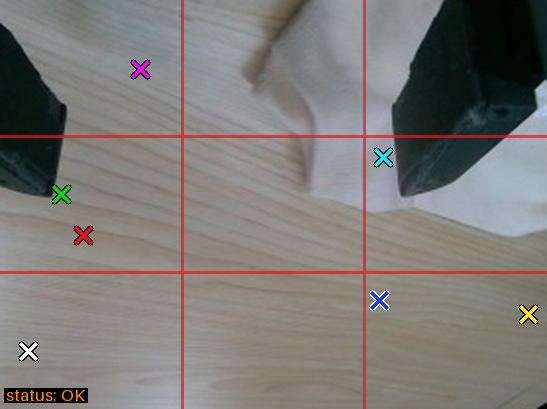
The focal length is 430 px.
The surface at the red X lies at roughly 17.1 centimetres from the camera.
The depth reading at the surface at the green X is 15.6 centimetres.
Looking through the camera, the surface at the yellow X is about 32.5 centimetres away.
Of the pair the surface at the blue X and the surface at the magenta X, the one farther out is the surface at the blue X.
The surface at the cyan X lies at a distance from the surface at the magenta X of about 9.6 centimetres.
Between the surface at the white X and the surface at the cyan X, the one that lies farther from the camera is the surface at the white X.
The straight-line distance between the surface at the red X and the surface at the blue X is 17.3 centimetres.
